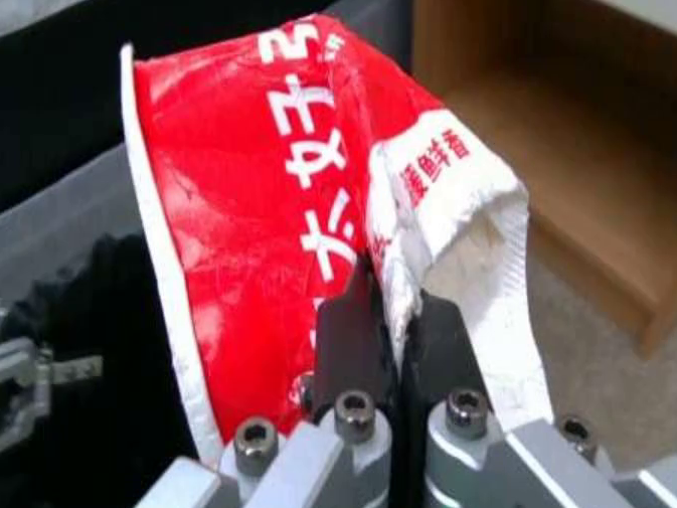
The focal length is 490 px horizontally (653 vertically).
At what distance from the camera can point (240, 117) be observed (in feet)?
0.488

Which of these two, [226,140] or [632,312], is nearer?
[226,140]

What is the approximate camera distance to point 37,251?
51.0cm

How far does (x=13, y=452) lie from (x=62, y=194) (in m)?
0.304

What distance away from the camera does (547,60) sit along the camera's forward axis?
0.832 meters

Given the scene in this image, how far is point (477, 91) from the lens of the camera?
2.616ft

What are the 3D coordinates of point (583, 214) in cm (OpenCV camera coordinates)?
(31.1, -3.7, 62.8)

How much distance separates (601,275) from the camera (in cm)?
59.8

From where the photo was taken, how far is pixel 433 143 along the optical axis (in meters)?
0.146

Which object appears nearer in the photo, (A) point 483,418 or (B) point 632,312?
(A) point 483,418

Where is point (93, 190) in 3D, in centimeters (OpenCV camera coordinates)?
(-26.5, -5.1, 53.0)

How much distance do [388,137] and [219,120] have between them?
0.050m

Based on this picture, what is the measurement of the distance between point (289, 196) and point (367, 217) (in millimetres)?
24

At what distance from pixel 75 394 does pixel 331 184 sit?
22.4 cm

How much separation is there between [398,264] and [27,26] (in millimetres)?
453

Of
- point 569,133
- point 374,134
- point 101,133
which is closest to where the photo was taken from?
point 374,134

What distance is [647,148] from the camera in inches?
27.12

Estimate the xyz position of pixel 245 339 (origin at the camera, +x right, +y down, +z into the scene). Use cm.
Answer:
(-2.5, 1.7, 13.2)

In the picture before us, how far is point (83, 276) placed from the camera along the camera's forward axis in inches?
11.09

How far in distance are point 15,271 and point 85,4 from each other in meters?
0.215

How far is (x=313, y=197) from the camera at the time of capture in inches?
5.74

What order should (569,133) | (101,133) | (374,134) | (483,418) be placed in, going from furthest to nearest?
(569,133)
(101,133)
(374,134)
(483,418)

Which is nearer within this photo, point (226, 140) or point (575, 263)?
point (226, 140)
